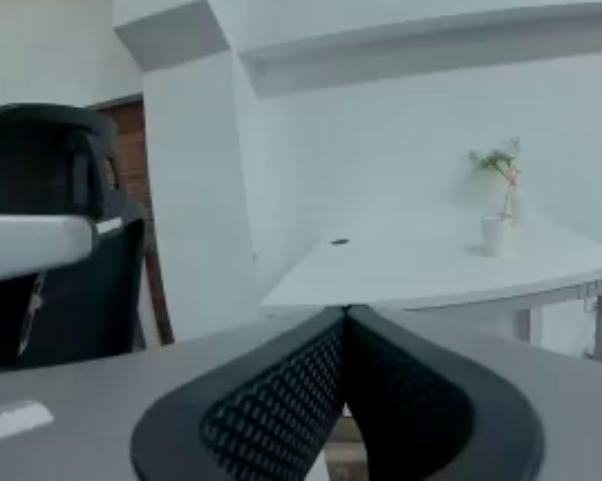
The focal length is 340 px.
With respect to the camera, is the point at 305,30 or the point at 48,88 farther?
the point at 48,88

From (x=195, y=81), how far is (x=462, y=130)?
3.199ft

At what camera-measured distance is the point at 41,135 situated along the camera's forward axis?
385 millimetres

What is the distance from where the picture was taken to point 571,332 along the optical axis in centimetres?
112.5

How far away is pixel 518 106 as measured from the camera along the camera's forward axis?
978 mm

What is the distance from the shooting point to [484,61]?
971 millimetres

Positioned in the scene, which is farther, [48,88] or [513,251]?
[48,88]

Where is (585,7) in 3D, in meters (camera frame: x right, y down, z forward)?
(0.989, -0.748, 0.732)

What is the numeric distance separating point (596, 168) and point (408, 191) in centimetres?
72.5

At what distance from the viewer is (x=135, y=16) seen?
37.51 inches

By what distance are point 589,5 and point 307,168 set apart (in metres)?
1.201

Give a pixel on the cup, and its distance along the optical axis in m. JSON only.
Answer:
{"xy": [493, 229], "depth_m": 0.741}

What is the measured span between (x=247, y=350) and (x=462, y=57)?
4.145 ft

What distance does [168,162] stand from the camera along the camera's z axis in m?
1.198

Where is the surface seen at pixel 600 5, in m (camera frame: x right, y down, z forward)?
(1.035, -0.743, 0.696)

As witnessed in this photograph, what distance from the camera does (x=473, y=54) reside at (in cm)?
97.5

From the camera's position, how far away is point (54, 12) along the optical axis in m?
1.300

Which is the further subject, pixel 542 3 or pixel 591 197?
pixel 591 197
